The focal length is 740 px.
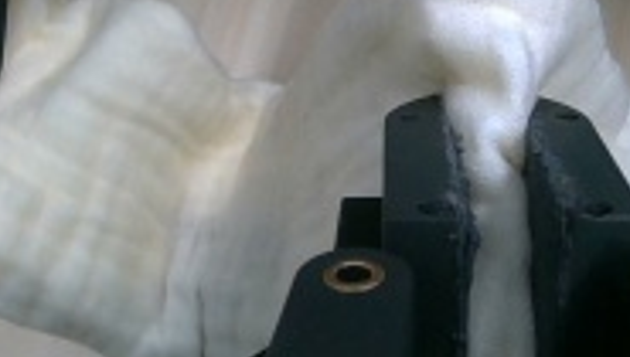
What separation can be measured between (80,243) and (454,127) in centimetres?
9.8

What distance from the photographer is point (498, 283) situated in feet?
0.30

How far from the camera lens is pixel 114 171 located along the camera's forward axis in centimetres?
17.4

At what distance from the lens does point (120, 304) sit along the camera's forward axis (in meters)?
0.17

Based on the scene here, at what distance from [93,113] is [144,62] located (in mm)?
17

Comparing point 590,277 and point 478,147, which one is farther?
point 478,147

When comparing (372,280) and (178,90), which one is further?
(178,90)

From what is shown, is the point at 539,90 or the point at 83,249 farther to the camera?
the point at 83,249

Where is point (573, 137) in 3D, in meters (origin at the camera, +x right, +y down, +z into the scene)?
(0.033, -0.005, 0.091)

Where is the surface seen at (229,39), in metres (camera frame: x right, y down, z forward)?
(-0.033, -0.056, 0.297)

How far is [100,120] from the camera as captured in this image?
17.4 cm

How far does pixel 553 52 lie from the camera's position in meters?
0.11

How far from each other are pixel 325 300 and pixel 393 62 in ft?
0.18

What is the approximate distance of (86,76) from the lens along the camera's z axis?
17.4 centimetres

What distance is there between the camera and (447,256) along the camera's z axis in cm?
7.8

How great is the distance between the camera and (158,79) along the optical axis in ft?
0.59

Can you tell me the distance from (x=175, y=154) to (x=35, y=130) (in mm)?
30

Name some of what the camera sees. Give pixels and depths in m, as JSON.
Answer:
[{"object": "cream cloth", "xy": [103, 164], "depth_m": 0.173}]
